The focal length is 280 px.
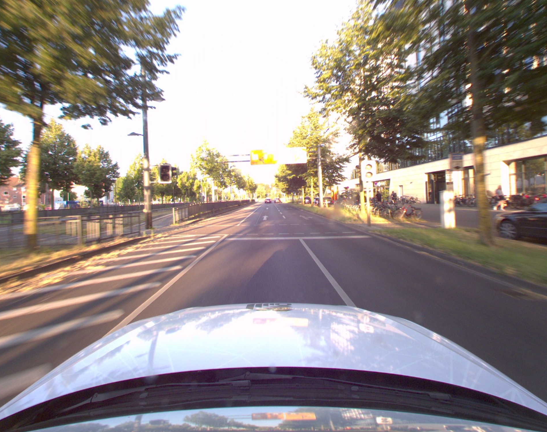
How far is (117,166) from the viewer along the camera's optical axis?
47793mm

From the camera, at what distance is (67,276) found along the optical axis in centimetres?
558

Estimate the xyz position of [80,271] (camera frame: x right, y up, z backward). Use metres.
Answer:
(-4.20, -1.17, -6.02)

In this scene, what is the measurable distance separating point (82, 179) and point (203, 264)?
26.0 metres

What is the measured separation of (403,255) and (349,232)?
15.5ft

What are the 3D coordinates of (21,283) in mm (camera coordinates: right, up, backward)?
(-4718, -1230, -5148)

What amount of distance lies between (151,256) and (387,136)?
14231mm

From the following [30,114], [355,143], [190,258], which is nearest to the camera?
[30,114]

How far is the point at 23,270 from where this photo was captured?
18.2 ft

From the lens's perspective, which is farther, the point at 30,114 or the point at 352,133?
the point at 352,133

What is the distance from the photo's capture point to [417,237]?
862cm

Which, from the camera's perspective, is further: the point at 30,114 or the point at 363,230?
the point at 363,230

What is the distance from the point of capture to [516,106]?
23.8ft

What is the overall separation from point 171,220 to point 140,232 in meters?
6.46

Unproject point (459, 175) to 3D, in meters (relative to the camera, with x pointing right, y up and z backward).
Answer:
(18.13, 3.94, -27.59)

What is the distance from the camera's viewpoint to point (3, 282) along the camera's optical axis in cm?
505

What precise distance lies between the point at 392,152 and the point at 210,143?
17.0 meters

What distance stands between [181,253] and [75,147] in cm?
3896

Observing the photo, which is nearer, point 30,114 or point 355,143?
point 30,114

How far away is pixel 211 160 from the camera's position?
1004 inches

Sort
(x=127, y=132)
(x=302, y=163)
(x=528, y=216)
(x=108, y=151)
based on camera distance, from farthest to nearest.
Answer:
(x=108, y=151)
(x=302, y=163)
(x=127, y=132)
(x=528, y=216)

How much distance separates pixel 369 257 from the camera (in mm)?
7114

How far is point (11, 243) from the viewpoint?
10.0 m
